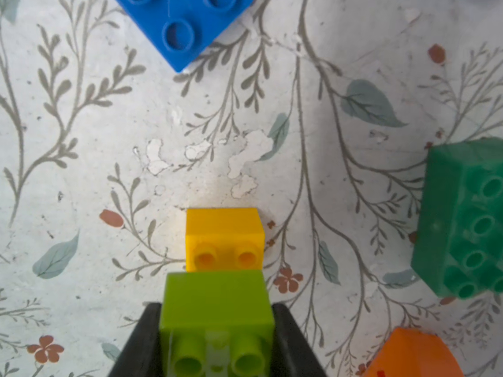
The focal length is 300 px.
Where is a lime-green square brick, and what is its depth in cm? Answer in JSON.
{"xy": [217, 323], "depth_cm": 8.2}
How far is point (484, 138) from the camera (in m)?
0.132
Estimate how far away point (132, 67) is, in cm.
11.1
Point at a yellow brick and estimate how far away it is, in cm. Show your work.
Position in the image: (224, 237)
Edge pixels: (185, 240), (264, 239)
Span in pixels = √((264 − 185)² + (240 − 239)²) = 79 px
Actual span ≈ 3.2 cm
Distance from the camera = focal length × actual span / span in pixels = 300 × 3.2 / 79 = 12.2 cm
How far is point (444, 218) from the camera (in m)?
0.129
